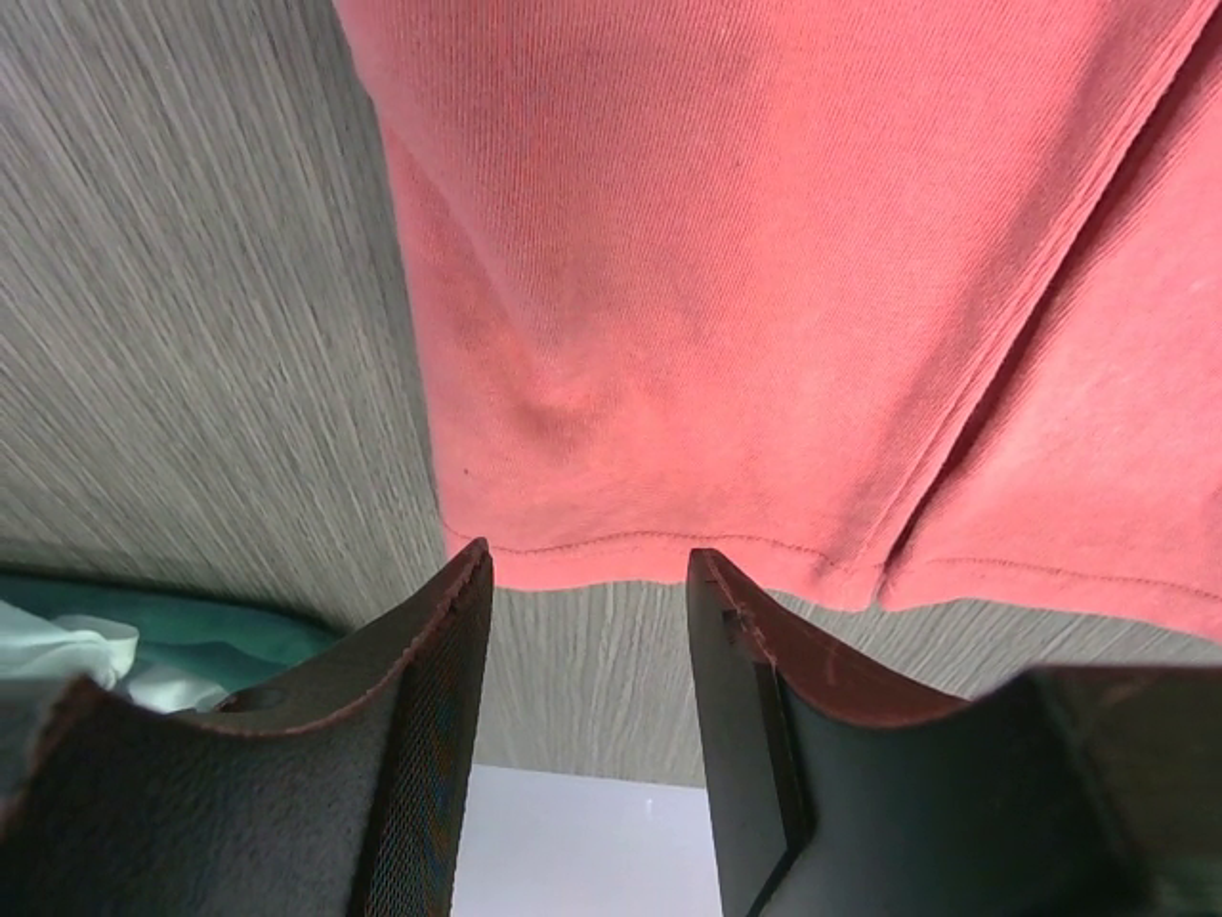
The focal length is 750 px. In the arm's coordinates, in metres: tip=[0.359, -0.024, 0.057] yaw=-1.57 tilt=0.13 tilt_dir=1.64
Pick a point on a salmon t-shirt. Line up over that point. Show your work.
Salmon t-shirt: pixel (829, 291)
Spot straight below the gripper: (619, 406)
Gap right in the image ~ 0.040 m
Gap up in the image ~ 0.037 m
Image right, in the arm's axes = (cos(yaw), sin(yaw)) = (cos(-1.57), sin(-1.57)) = (0.001, -1.000)
Image up, in the arm's axes = (-sin(yaw), cos(yaw)) = (1.000, 0.001)
Move = gap right * image right + gap up * image up = 0.040 * (0.001, -1.000) + 0.037 * (1.000, 0.001) = (0.037, -0.040) m
Goal = tip + move = (0.359, -0.024) + (0.037, -0.040) = (0.396, -0.064) m
Distance to move = sqrt(0.037**2 + (-0.040)**2) = 0.054 m
Lined up before moving (within 0.02 m)? 0.054 >= 0.02, so no
